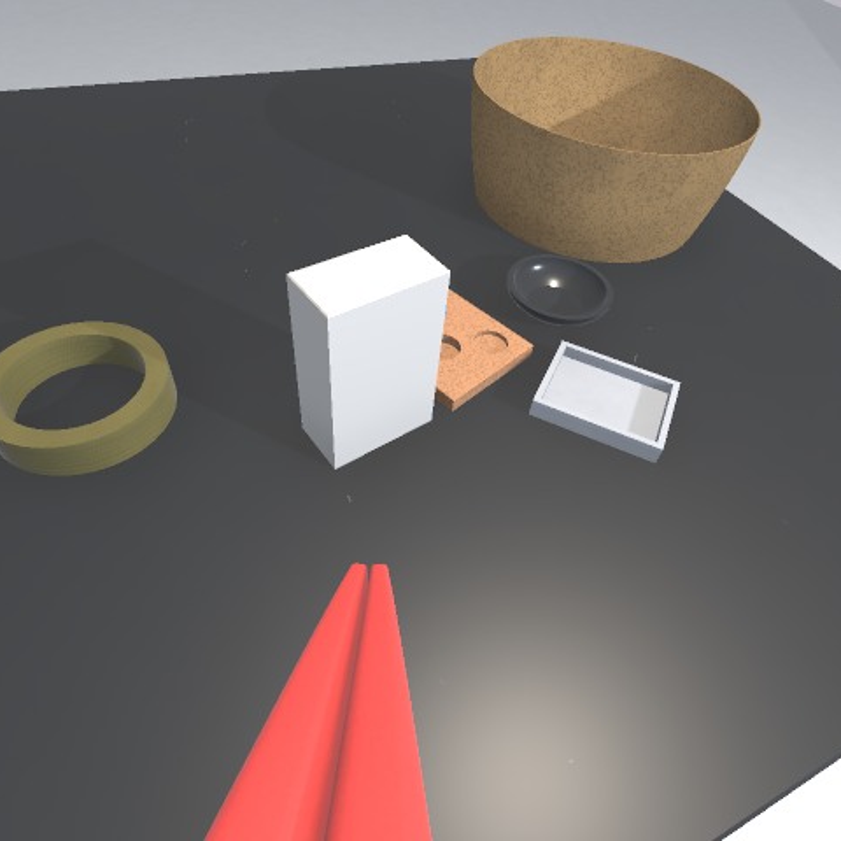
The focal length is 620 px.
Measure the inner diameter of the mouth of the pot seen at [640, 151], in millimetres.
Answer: 237 mm
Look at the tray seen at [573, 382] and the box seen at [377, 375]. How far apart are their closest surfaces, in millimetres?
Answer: 64 mm
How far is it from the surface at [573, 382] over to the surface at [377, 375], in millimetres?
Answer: 154 mm
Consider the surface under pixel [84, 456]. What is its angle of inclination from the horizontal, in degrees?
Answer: 90 deg
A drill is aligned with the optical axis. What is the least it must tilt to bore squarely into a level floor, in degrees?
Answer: 42 deg
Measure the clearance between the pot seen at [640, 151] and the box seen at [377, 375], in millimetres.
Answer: 194 mm
